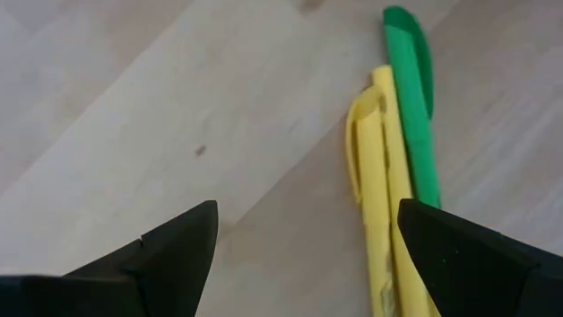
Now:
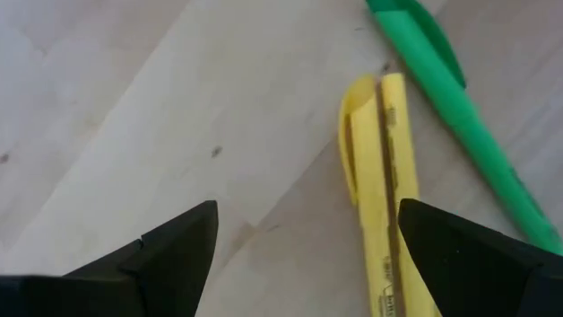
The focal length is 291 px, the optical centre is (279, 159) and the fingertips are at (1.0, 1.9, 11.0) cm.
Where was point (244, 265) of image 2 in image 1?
[228, 263]
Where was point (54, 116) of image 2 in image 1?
[35, 100]
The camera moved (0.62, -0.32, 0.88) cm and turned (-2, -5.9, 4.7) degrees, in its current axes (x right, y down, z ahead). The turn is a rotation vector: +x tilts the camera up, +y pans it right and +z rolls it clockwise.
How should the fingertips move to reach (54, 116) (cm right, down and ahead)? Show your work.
Match in image 1: (35, 100)
Lens distortion: small
Corrected for the turn = (35, 100) rotated by (2, 5.9, -4.7) degrees = (77, 112)
Shift in x = 77 - 54 = 23 px
Pixels from centre = 77 - 279 = -202 px
Depth = (focal length * move right - pixels from centre * move ahead) / shift = (291 * 0.62 - (-202) * 0.88) / 23 = (180.42 - (-177.76)) / 23 = 358.18 / 23 = 15.6 cm
Right of the camera = (x - centre x) * depth / focal length = (54 - 279) * 15.6 / 291 = -12.1 cm
Down from the camera = (y - centre y) * depth / focal length = (116 - 159) * 15.6 / 291 = -2.3 cm
From the fingertips = (right, down, depth) - fingertips = (-12.1, -2.3, 15.6) - (1.0, 1.9, 11.0) = (-13.1, -4.2, 4.6) cm
Is that point where the fingertips would close? no
